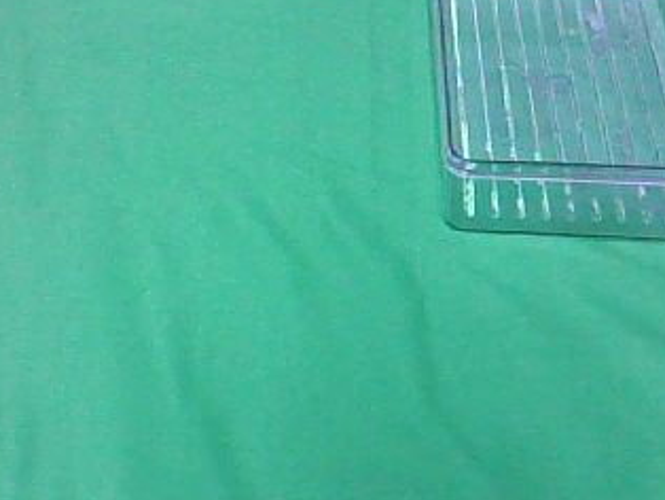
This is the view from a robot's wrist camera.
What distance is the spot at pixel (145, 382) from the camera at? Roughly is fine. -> around 16 in
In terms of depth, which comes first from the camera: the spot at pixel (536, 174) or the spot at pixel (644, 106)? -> the spot at pixel (536, 174)
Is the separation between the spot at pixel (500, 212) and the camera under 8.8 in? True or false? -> false
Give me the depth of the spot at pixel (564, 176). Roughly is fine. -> around 17 in
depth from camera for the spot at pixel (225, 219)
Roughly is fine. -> around 18 in
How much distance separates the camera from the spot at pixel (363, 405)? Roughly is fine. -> around 16 in
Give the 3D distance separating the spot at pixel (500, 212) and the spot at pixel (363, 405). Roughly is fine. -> around 5 in
